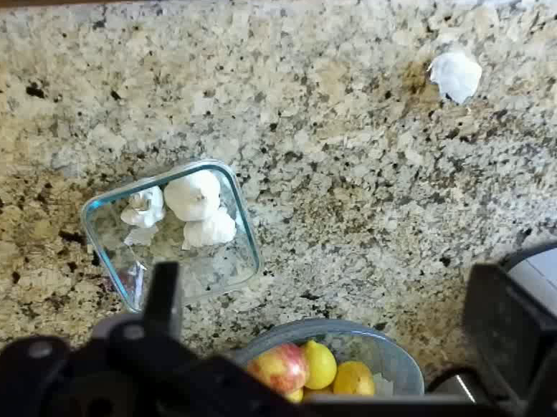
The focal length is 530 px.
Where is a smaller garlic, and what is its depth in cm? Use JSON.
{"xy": [143, 213], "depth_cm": 55.2}
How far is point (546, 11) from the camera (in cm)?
53.9
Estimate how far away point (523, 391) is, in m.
0.134
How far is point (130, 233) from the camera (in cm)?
61.6
